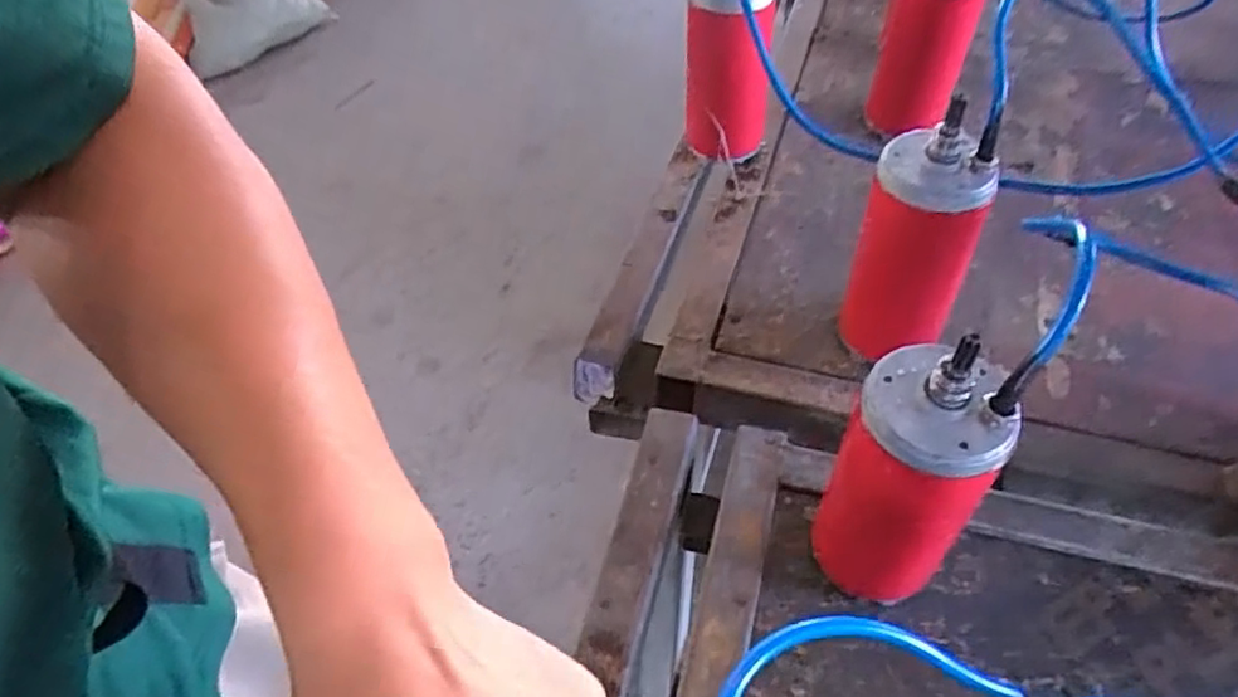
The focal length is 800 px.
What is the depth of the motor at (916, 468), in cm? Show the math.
Opposite edges: (979, 338), (827, 579)
Real size ≈ 15.9 cm
Apparent size = sqrt((979 - 827)^2 + (579 - 338)^2) = 285 px
Distance = focal length * real size / apparent size = 800 * 15.9 / 285 = 44.6 cm
